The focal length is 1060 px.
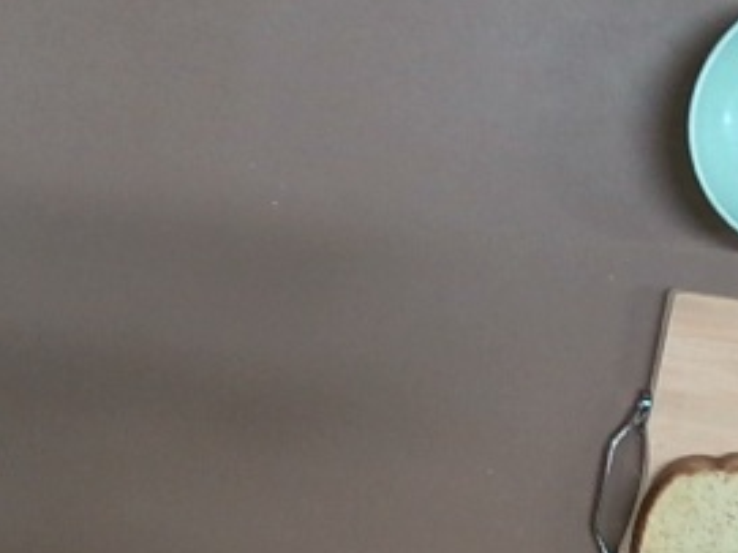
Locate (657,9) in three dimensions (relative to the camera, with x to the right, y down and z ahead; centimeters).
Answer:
(15.3, -14.1, 55.9)

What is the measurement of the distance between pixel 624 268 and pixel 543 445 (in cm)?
11.1

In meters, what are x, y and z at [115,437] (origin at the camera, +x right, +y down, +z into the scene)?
(-0.147, 0.094, 0.616)

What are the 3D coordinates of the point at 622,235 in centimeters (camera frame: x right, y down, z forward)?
(14.0, -2.2, 57.9)

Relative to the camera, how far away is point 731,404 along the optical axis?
1.899ft

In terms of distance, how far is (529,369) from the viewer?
59.3cm

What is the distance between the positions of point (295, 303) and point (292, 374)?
0.135ft

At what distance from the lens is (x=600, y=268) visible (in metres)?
0.58

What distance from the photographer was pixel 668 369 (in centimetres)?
57.8

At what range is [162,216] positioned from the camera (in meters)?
0.59

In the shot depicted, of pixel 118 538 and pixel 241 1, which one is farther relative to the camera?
pixel 118 538

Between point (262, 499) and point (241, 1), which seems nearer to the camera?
point (241, 1)

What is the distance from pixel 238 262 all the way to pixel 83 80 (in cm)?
13.1

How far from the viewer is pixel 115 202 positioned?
595 mm

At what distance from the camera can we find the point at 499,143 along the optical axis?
576 millimetres

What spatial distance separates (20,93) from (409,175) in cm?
22.0

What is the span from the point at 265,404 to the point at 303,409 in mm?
22

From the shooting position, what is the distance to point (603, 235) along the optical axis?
1.903ft

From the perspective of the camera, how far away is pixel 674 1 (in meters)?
0.56

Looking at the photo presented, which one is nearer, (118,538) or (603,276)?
(603,276)

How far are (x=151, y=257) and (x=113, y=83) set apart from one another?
0.10 metres
